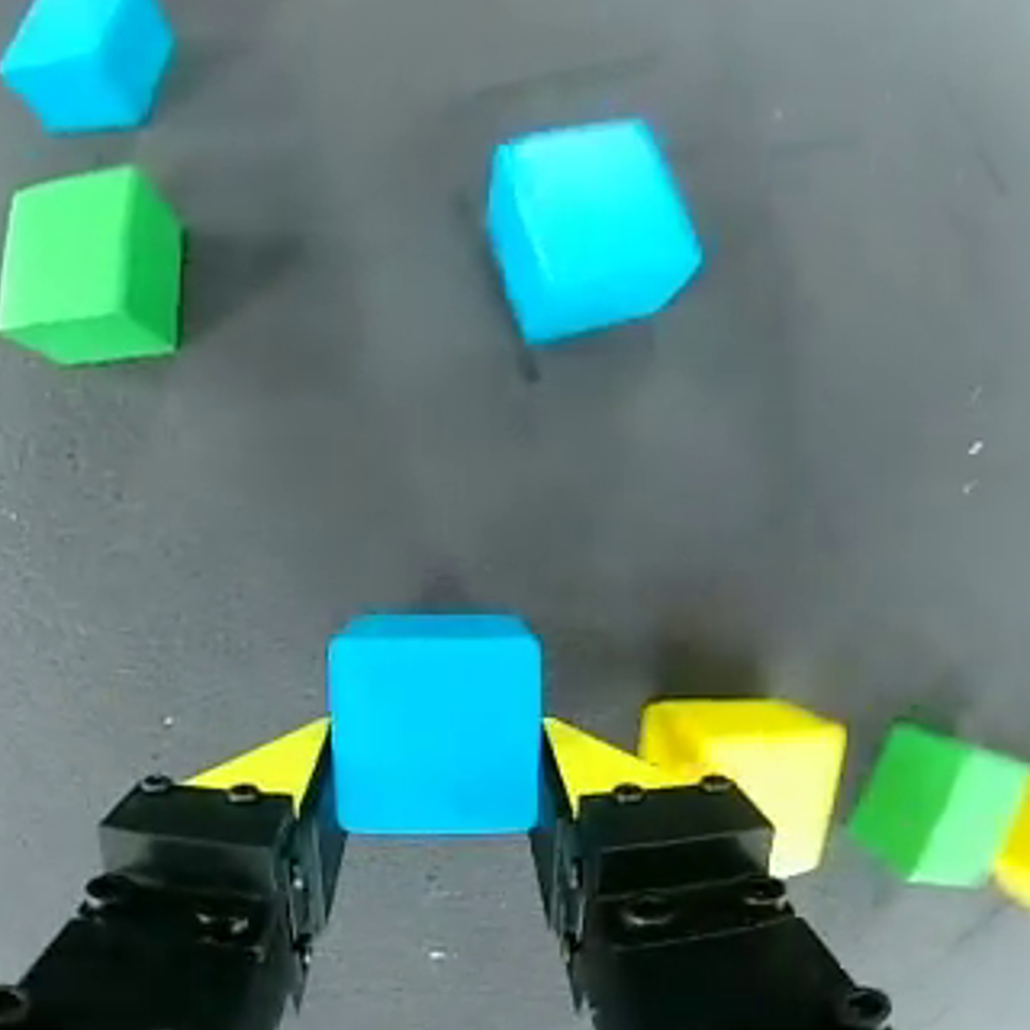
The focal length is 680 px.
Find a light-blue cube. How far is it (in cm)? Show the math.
Position in the image: (436, 729)
Edges: (329, 725), (539, 725)
Apparent size = 539 - 329 = 210 px
Physical size ≈ 2.8 cm
Distance = focal length × physical size / apparent size = 680 × 2.8 / 210 = 9.1 cm
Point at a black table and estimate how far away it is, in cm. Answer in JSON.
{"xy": [442, 439], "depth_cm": 13.5}
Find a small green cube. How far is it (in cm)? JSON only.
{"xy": [944, 803], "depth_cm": 10.6}
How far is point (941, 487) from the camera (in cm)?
13.9
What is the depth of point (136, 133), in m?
0.14
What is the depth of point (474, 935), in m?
0.13
